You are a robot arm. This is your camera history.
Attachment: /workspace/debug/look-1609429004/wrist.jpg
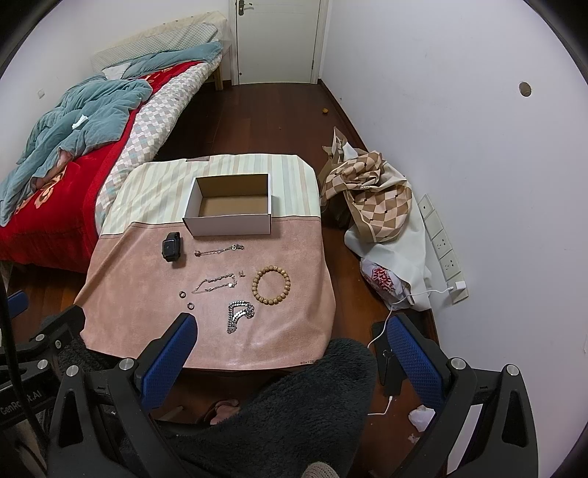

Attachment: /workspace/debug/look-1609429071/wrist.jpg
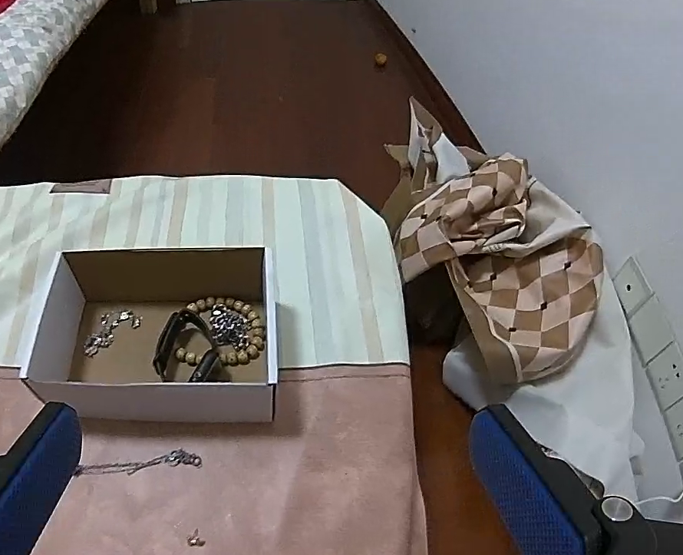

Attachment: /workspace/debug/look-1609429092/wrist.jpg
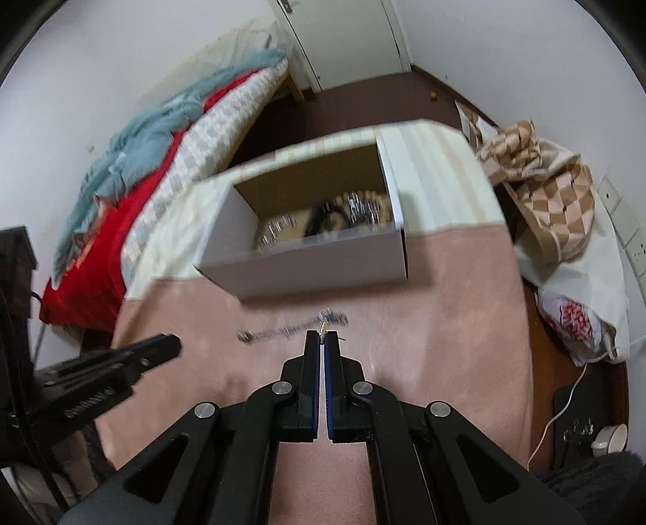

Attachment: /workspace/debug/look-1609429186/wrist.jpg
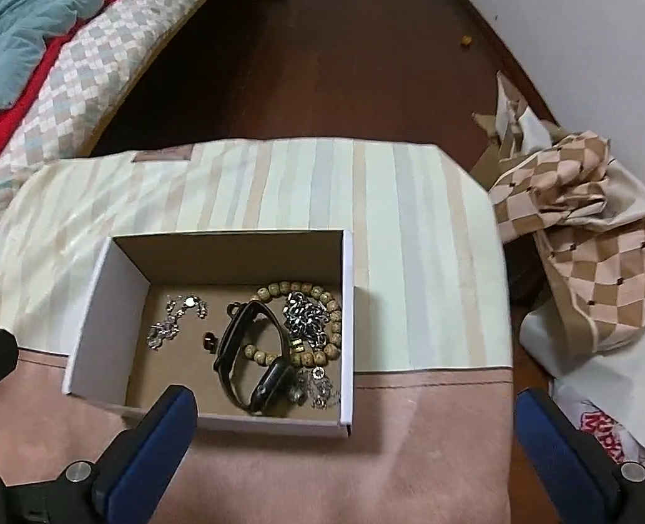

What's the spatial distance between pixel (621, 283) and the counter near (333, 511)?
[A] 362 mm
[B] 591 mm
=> B
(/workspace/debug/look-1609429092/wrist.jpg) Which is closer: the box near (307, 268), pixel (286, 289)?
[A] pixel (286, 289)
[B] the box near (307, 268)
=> B
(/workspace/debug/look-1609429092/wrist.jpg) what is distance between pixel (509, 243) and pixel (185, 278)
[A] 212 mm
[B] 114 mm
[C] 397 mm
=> C
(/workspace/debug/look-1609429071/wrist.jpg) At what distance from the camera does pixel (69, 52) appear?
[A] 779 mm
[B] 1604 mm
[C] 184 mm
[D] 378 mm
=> B
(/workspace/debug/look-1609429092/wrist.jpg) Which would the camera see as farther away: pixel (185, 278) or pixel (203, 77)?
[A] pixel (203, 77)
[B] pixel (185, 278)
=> A
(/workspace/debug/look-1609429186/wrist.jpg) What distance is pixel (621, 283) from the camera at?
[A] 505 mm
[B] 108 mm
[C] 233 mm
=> A
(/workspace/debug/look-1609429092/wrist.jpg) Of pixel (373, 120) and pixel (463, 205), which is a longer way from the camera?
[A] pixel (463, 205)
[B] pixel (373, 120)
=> B
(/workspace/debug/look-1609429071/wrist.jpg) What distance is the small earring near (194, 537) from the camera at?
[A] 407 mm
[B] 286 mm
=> B
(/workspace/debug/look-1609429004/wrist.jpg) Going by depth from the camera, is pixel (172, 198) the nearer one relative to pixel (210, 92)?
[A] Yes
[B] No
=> A
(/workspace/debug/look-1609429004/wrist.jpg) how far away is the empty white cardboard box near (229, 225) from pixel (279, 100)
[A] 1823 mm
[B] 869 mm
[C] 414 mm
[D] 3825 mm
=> A
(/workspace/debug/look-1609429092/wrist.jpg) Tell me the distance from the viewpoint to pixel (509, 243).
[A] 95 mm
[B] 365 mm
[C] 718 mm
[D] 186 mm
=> D
